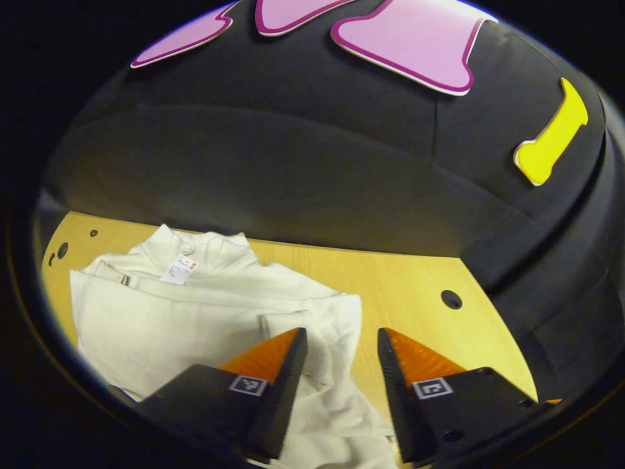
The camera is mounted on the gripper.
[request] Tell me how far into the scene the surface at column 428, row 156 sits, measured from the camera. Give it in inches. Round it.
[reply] 7 inches
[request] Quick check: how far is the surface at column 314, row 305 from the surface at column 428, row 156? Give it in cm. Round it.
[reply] 25 centimeters
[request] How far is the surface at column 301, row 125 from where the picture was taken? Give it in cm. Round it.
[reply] 17 centimeters
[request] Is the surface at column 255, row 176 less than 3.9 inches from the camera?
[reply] no
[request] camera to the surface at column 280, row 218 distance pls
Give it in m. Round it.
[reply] 0.28 meters
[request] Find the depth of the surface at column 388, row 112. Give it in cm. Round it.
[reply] 15 centimeters
